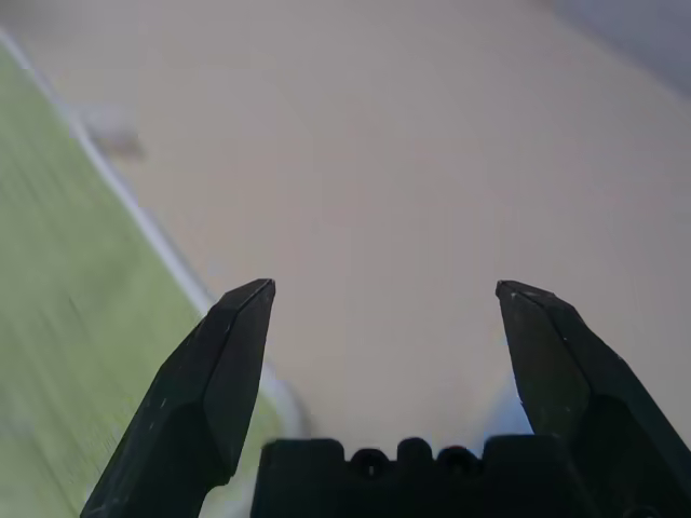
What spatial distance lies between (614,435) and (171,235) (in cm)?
25.1

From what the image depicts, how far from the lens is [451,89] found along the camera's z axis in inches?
20.60

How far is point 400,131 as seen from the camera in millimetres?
425

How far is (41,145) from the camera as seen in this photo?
0.278 m

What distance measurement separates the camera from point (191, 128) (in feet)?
1.105

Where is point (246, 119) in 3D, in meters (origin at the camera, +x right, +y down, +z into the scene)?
(-0.081, -0.121, 0.366)

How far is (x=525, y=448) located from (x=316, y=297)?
0.209 metres

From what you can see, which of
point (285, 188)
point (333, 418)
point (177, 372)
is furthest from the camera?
point (285, 188)

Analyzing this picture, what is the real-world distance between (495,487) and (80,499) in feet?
0.597

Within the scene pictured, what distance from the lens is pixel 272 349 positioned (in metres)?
0.239

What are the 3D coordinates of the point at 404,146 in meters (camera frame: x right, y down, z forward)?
(0.060, -0.110, 0.410)

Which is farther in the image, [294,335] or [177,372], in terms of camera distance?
[294,335]

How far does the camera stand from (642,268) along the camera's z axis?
39.9 cm

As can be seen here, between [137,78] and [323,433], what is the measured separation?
32.5cm

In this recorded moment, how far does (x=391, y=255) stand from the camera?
313 millimetres

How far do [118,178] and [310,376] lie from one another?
18.3 centimetres

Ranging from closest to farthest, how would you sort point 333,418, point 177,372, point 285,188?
point 177,372 < point 333,418 < point 285,188

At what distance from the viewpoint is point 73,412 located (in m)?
0.191

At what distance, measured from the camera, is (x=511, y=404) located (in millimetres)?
224

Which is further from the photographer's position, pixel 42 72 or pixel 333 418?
pixel 42 72

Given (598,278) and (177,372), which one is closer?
(177,372)

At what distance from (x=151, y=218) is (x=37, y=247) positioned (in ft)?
0.209

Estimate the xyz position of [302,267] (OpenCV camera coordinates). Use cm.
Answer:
(-2.5, 0.4, 28.2)
